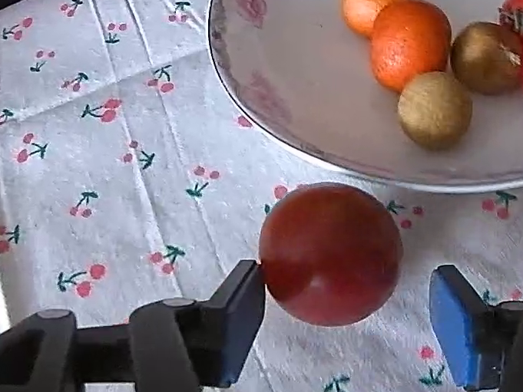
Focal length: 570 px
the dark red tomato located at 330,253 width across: 3.9 cm
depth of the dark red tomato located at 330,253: 14.3 cm
